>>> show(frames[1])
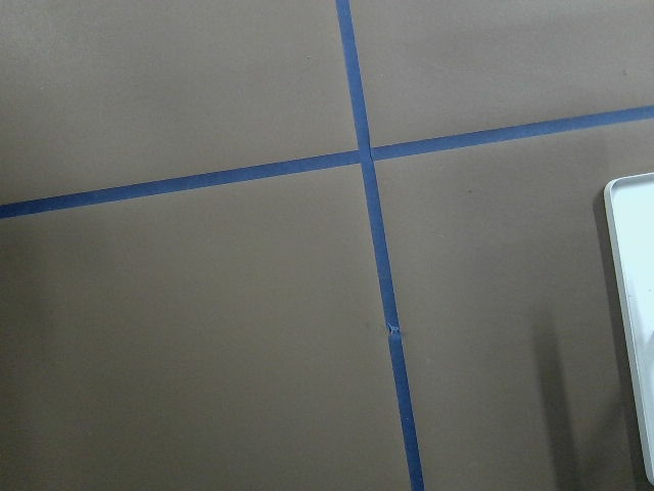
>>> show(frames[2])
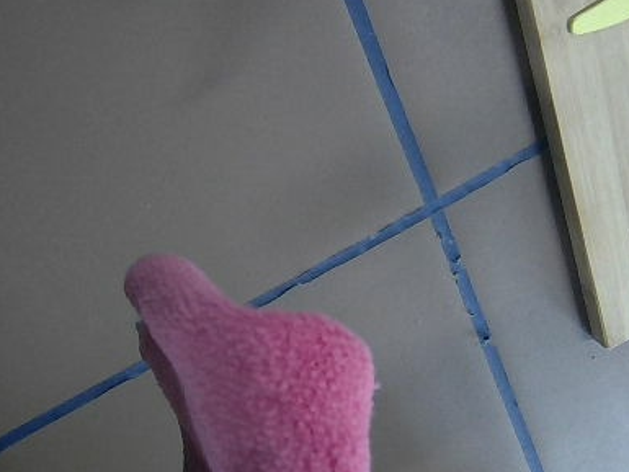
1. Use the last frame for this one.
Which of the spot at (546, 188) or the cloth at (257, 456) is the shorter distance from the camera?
The cloth at (257, 456)
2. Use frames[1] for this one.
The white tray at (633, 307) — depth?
About 361 millimetres
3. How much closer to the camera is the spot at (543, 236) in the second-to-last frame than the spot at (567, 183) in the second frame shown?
156 millimetres
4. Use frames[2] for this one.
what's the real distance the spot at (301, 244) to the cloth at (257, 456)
About 347 millimetres
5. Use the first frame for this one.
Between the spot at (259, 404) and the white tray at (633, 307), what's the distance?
About 294 millimetres
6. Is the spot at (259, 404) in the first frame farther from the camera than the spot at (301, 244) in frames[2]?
No
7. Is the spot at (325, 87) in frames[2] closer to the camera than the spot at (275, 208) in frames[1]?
No
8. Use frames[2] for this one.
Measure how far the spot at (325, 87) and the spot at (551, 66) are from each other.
About 137 millimetres
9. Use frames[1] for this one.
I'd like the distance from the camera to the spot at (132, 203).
About 355 millimetres
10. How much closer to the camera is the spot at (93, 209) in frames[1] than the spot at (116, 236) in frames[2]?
90 millimetres
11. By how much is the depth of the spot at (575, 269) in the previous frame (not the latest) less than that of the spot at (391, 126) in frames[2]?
110 millimetres
